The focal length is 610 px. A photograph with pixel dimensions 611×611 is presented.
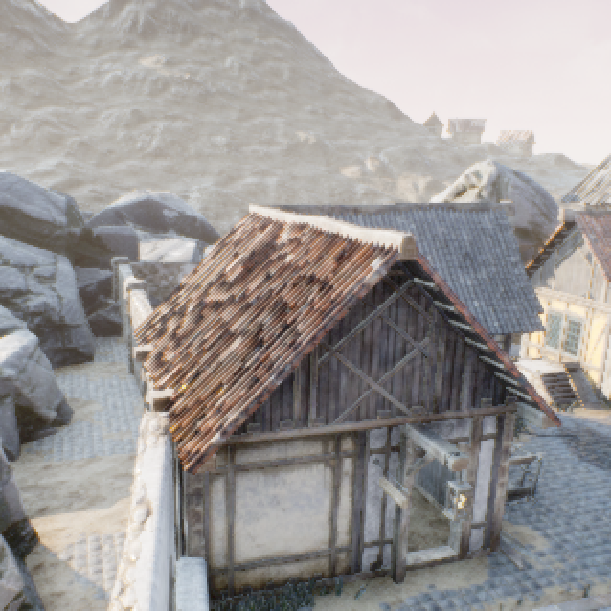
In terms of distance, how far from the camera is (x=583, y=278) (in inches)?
803

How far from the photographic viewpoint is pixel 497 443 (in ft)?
36.0

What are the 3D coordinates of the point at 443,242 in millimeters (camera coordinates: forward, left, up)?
(16954, -3682, 1661)

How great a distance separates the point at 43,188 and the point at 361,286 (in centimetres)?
2403

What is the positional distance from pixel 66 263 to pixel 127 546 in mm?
19622

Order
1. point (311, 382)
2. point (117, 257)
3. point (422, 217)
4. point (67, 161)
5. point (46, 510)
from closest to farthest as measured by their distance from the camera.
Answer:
1. point (311, 382)
2. point (46, 510)
3. point (422, 217)
4. point (117, 257)
5. point (67, 161)

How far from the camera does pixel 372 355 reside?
9457 millimetres

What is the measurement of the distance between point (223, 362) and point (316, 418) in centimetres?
180

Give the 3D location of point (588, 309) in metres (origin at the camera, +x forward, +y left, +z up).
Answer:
(20.18, -9.00, -0.19)

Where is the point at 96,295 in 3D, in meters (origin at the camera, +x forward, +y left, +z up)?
(26.18, 9.11, 0.36)

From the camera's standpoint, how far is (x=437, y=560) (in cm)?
1105

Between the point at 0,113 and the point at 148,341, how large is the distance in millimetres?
69748

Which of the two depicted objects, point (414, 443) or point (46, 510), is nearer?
point (414, 443)

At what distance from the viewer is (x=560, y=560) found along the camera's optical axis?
11.4 m

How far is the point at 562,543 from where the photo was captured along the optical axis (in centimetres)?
1199

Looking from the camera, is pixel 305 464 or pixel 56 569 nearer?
pixel 305 464

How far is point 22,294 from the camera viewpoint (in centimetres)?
2128

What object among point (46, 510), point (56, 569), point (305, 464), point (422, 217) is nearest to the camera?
point (305, 464)

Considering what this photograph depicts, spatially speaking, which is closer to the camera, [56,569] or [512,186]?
[56,569]

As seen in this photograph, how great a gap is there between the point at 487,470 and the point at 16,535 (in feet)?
28.4

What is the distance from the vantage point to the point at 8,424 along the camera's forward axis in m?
14.4

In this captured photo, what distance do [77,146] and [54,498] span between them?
62.8 meters

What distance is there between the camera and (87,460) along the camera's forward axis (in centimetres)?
1453
